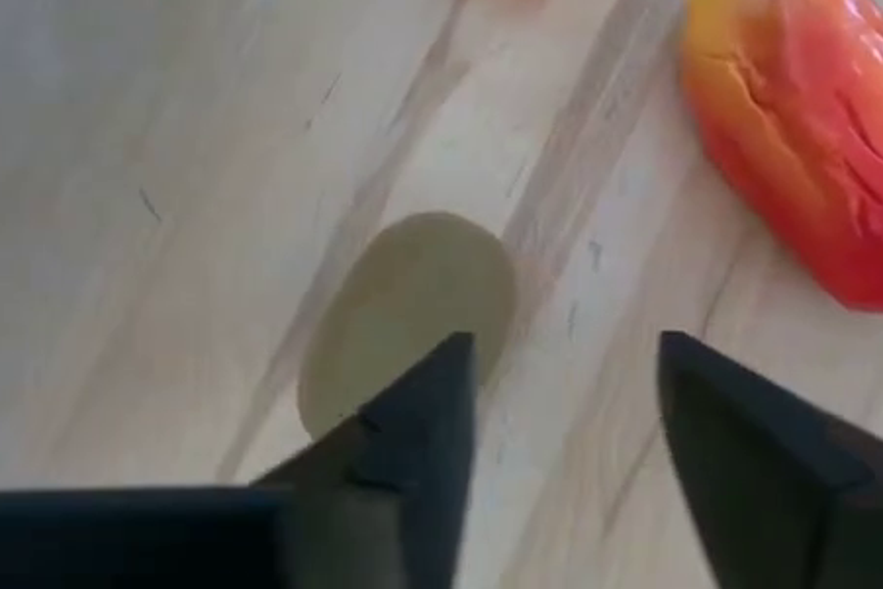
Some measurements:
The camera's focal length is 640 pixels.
(1) How much do the fingers need to go left or right to get in line with the fruit seen at (x=823, y=96)?
(A) 7.3 centimeters to the left
(B) 7.3 centimeters to the right
Solution: B
(2) The fruit seen at (x=823, y=96) is how far from the camera?
(A) 10.6 centimeters
(B) 16.4 centimeters
Solution: B
(3) What up/down adjustment of the end effector, in its own frame, centers it on the fruit seen at (x=823, y=96)?
(A) 3.5 centimeters up
(B) 3.5 centimeters down
Solution: A
